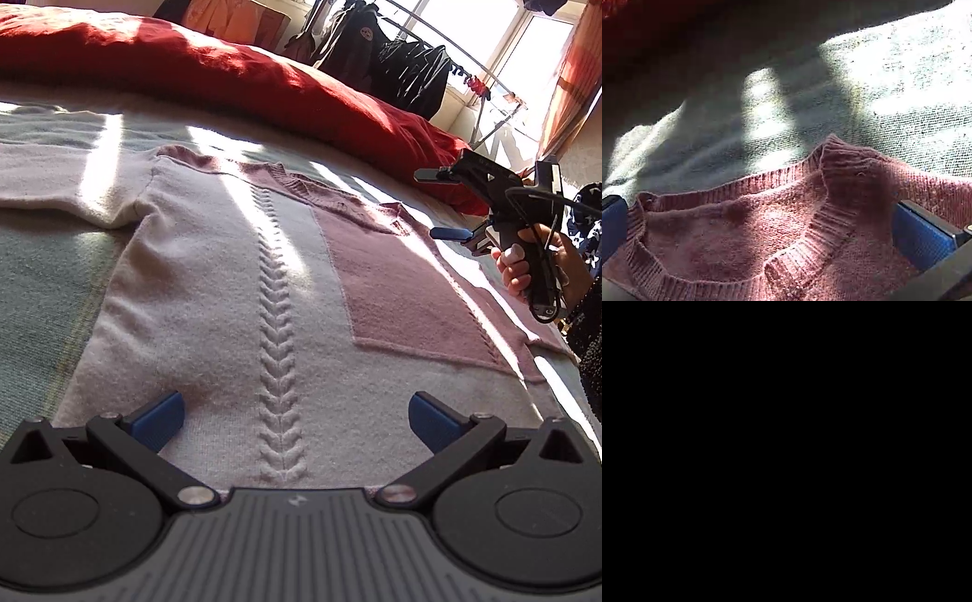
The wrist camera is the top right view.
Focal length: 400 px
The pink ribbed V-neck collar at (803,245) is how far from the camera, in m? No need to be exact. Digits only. 0.20
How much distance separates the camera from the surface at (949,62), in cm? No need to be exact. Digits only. 23
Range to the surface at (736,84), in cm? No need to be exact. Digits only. 35
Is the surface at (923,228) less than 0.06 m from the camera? no
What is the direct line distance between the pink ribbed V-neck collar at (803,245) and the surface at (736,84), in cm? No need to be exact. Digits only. 20
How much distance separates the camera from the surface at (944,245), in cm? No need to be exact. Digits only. 10
